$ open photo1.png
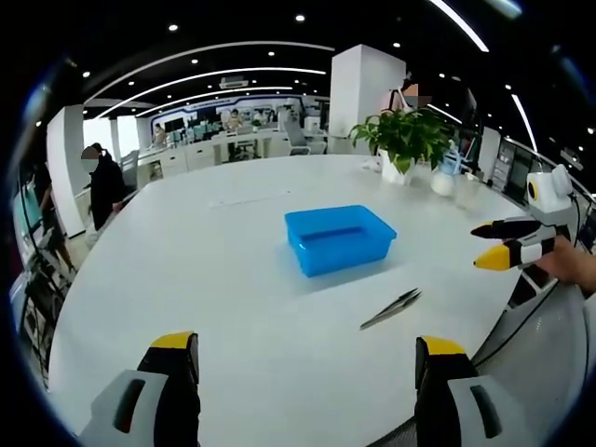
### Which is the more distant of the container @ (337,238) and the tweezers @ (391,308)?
The container.

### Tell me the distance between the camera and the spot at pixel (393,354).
19.3 centimetres.

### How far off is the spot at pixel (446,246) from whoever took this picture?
37.7 centimetres.

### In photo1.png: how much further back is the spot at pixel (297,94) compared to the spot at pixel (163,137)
80.4 centimetres.

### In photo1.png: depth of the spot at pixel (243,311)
24.4 centimetres.

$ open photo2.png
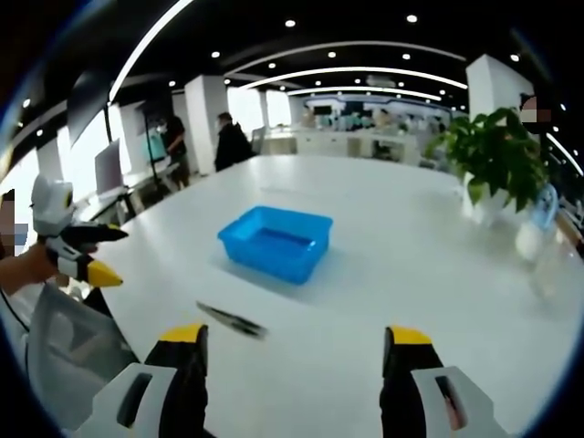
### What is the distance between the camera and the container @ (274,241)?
37.6 centimetres.

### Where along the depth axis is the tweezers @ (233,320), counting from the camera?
23.2 centimetres.

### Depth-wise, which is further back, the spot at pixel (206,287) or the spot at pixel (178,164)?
The spot at pixel (178,164).

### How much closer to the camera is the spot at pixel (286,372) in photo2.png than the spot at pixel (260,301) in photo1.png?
9.2 centimetres.

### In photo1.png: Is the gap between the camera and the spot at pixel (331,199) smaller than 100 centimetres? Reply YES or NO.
YES.

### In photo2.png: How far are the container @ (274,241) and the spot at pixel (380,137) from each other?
262.7 centimetres.

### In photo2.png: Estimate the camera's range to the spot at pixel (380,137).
226.6 centimetres.

